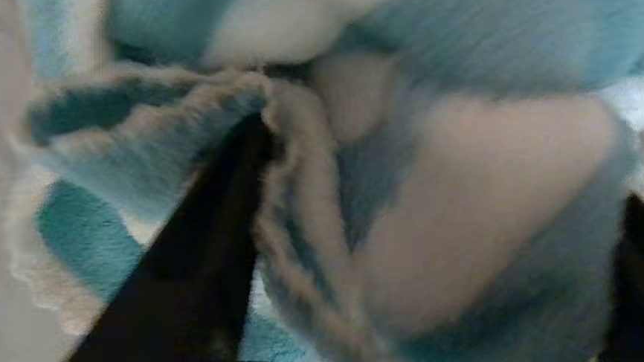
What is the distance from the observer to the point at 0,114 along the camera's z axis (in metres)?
0.201

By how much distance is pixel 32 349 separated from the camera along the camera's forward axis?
18.9 cm

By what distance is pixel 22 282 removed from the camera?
0.192 meters

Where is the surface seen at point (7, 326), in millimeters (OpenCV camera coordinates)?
(-116, 54, 190)

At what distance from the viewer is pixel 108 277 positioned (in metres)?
0.181

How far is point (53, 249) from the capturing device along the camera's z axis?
7.13 inches

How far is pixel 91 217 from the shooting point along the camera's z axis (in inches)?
7.15

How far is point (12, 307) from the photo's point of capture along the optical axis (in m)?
0.191

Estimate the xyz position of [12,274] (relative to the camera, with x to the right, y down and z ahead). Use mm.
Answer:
(-116, 35, 193)

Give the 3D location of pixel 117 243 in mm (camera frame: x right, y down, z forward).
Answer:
(-73, 22, 181)

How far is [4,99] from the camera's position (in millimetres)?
202

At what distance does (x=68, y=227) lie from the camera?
18.1 centimetres
